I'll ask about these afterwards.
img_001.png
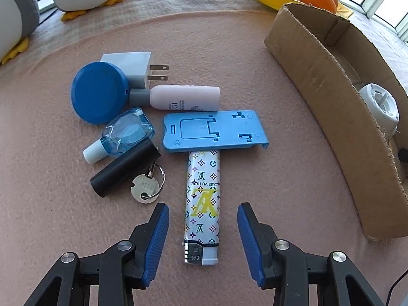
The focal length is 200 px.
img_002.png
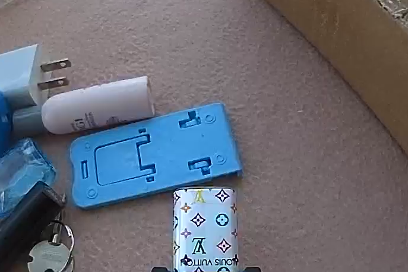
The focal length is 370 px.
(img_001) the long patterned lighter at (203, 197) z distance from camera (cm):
12.7
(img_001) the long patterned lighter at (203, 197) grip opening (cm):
2.2
